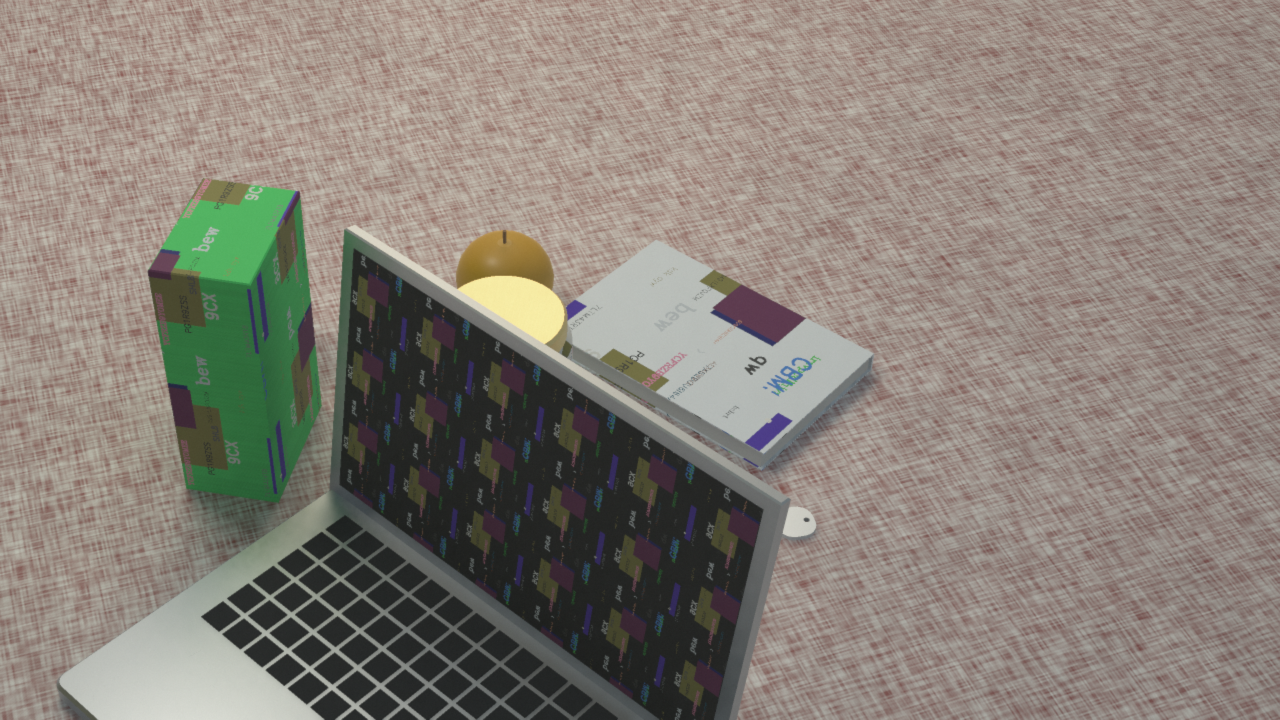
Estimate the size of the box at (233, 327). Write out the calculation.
Real size ≈ 20.0 cm
Opposite edges: (218, 180), (251, 498)
Size in the image = √((251 − 218)² + (498 − 180)²) = 320 px
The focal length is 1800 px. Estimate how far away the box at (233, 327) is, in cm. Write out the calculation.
Depth = focal length × real size ÷ size in the image = 1800 × 20.0 ÷ 320 = 112.5 cm
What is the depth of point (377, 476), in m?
1.085
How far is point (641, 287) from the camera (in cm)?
128.0
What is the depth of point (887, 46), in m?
1.566
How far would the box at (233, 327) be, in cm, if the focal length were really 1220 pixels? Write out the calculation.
Depth = focal length × real size ÷ size in the image = 1220 × 20.0 ÷ 320 = 76.2 cm
